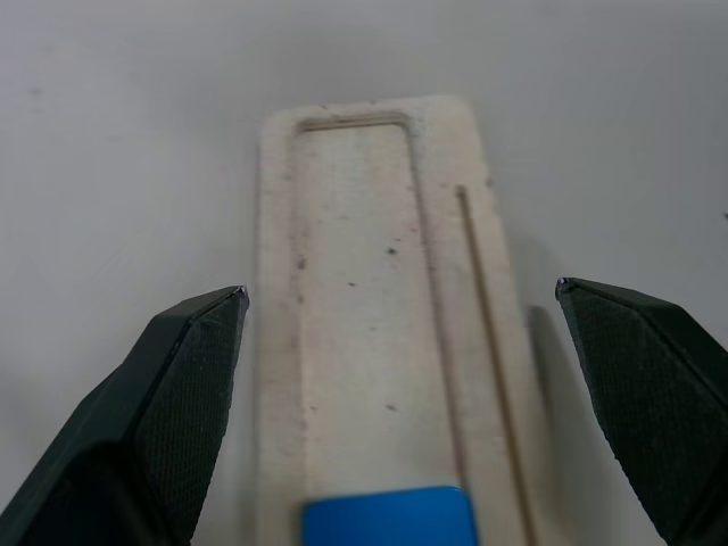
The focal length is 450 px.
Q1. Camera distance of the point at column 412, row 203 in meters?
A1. ~0.114 metres.

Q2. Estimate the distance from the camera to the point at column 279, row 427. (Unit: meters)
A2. ~0.094 metres.

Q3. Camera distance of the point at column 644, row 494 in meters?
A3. ~0.071 metres.

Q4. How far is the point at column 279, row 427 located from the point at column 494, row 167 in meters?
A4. ~0.084 metres.

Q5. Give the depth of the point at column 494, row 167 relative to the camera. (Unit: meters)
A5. ~0.120 metres.

